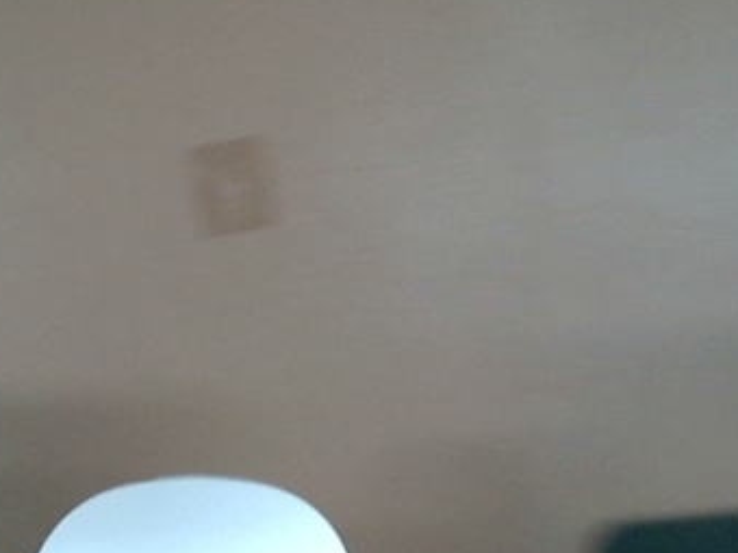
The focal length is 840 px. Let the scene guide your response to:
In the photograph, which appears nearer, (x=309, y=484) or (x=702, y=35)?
(x=309, y=484)

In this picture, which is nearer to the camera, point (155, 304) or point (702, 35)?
point (155, 304)

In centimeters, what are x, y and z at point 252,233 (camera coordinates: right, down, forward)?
(-3.7, -1.4, 26.8)

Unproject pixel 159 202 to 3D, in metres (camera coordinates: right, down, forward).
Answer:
(-0.067, -0.023, 0.265)

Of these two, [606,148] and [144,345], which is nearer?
[144,345]

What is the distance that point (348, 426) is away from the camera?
0.884ft

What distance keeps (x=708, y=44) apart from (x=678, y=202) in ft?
0.17

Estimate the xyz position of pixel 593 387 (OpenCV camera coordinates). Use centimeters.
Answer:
(7.2, 3.6, 28.1)

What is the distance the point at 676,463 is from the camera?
0.931 ft

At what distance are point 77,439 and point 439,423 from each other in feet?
0.38

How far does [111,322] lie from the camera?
10.26 inches

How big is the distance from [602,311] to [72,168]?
6.91 inches

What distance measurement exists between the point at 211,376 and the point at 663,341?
0.15 m

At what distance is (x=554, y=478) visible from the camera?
10.95 inches

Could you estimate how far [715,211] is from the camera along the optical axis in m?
0.29

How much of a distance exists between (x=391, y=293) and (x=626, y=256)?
0.250 ft

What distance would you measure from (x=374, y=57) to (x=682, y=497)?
0.17 metres

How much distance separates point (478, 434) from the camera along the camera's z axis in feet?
0.90

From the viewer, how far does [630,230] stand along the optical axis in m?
0.28

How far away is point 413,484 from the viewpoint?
0.27 meters

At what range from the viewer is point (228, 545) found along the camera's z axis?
0.14 meters
